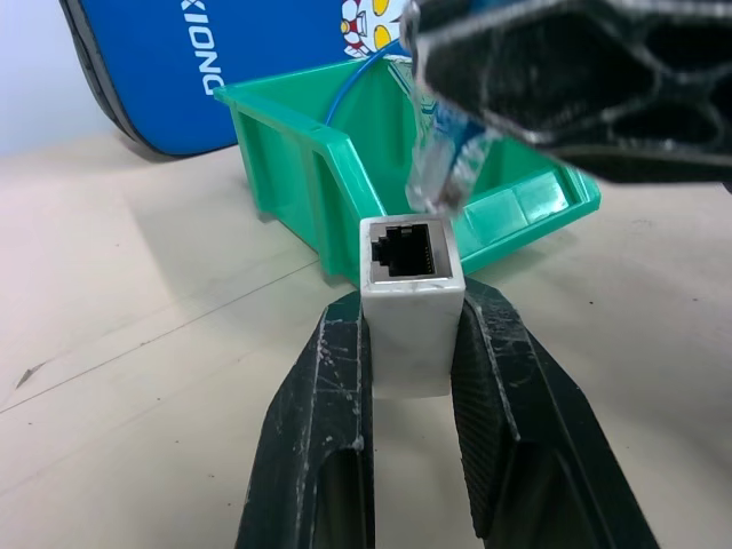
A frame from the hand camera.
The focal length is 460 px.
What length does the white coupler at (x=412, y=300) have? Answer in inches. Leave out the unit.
1.4
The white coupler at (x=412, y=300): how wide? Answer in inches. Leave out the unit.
0.7
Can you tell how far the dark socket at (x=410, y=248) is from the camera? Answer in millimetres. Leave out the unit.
87
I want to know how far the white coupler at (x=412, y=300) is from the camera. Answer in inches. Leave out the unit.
3.1
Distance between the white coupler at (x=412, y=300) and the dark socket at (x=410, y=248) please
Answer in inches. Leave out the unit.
0.5
